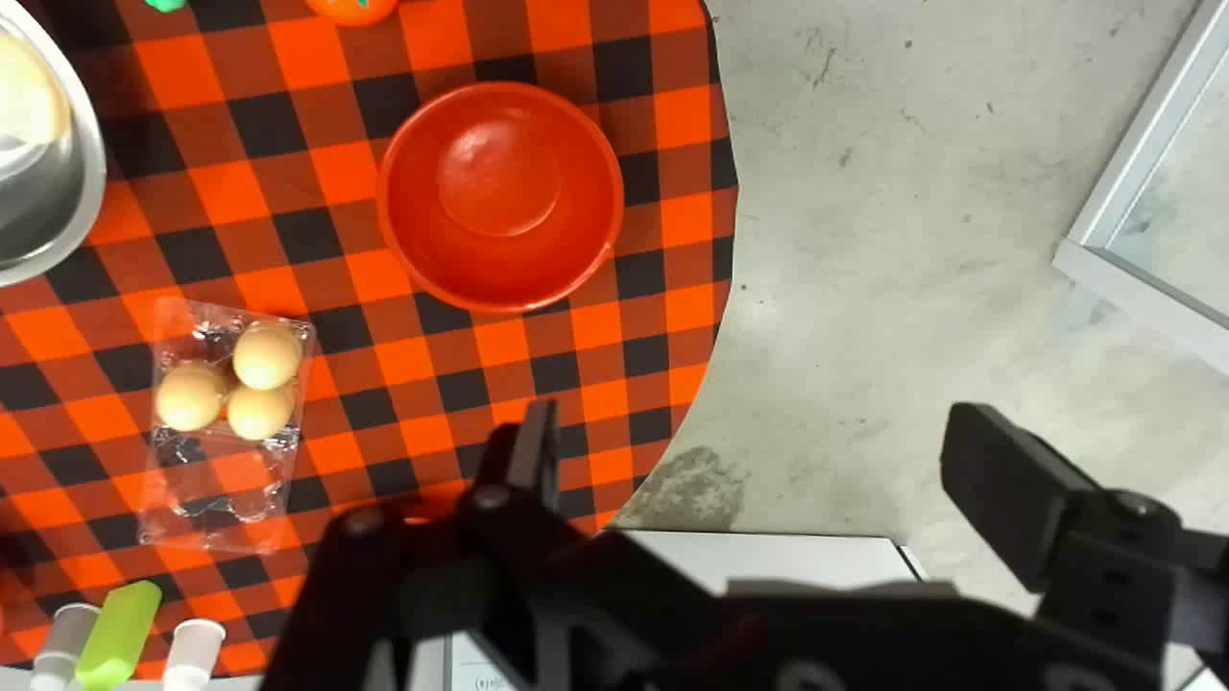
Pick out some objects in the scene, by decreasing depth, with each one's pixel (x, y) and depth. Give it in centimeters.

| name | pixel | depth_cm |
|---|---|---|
| white metal frame | [1084, 255] | 136.3 |
| clear plastic egg carton | [209, 487] | 59.7 |
| green toy | [110, 655] | 58.3 |
| brown egg | [253, 414] | 52.0 |
| red bowl | [493, 197] | 51.2 |
| brown egg | [191, 395] | 50.7 |
| brown egg | [266, 356] | 50.1 |
| metal bowl | [51, 195] | 42.5 |

